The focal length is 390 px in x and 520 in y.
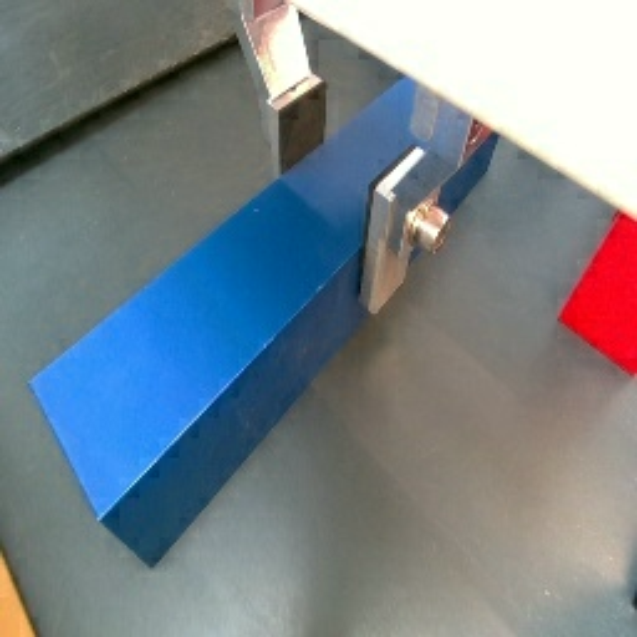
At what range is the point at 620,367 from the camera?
0.145 meters

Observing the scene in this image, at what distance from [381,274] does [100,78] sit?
179 millimetres

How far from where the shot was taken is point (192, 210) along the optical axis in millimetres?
184

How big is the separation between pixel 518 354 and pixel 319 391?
7.7cm

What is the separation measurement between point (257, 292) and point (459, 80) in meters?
0.078

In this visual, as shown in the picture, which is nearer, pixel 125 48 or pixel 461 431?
pixel 461 431

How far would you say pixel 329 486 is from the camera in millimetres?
124

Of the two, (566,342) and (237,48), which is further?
(237,48)

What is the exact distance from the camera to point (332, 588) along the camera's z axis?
4.34 inches

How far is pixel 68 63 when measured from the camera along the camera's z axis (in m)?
0.201

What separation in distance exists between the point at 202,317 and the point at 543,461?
117mm

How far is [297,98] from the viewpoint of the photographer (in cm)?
14.3

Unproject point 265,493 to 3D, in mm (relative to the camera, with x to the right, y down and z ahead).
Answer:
(-15, 41, 123)

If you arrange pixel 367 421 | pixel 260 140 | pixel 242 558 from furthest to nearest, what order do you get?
1. pixel 260 140
2. pixel 367 421
3. pixel 242 558

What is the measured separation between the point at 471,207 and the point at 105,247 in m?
0.170

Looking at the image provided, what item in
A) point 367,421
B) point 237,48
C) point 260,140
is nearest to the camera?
point 367,421

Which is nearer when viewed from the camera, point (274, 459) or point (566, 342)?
point (274, 459)

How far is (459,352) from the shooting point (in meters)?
0.148

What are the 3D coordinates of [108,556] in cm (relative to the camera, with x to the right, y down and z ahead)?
(-6.0, 5.2, 11.4)

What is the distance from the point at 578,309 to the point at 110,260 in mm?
192

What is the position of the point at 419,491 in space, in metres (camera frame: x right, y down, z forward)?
(0.034, 0.041, 0.123)

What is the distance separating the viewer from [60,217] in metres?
0.182

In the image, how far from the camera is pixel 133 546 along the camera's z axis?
0.369ft
